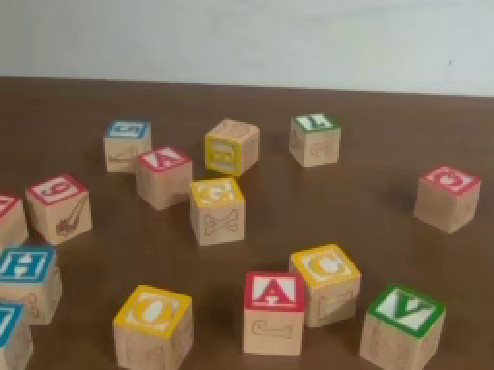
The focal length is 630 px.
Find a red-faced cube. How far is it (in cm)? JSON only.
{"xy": [61, 208], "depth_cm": 39.8}
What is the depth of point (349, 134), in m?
0.542
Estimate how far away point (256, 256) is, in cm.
39.8
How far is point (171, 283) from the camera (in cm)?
37.5
